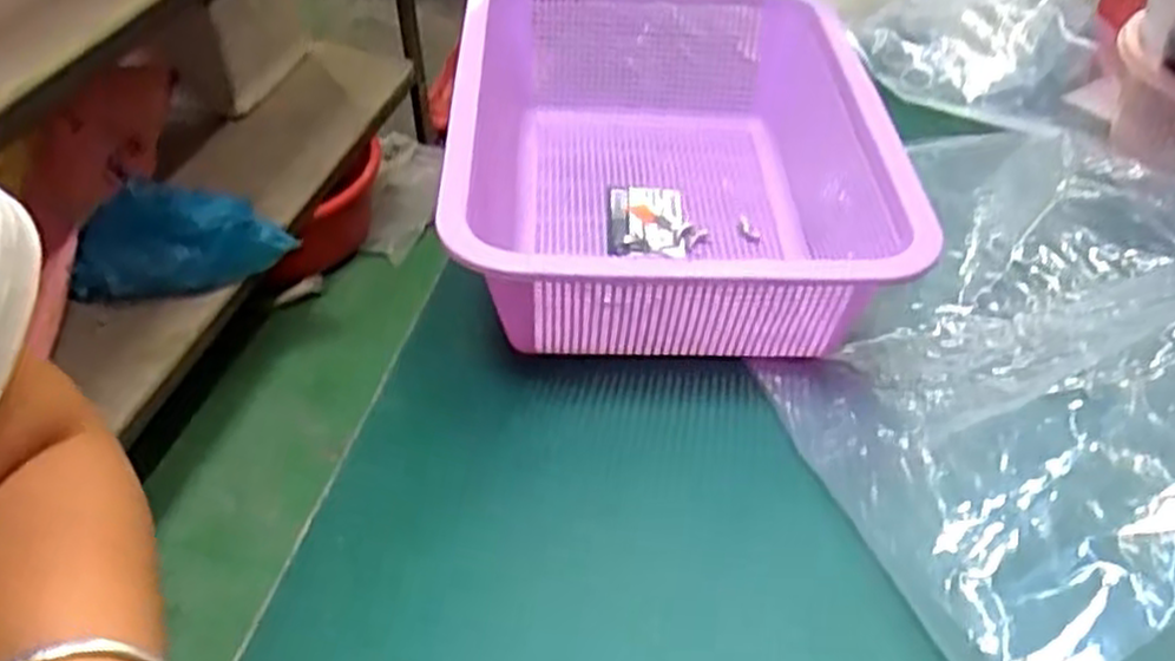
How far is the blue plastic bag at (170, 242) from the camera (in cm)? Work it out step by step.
Opposite edges: (75, 255), (297, 242)
Real span ≈ 30.3 cm
Span in pixels = √((297 − 75)² + (255 − 242)²) = 222 px
Focal length ≈ 900 px
Distance = focal length × real span ÷ span in pixels = 900 × 30.3 ÷ 222 = 122.8 cm
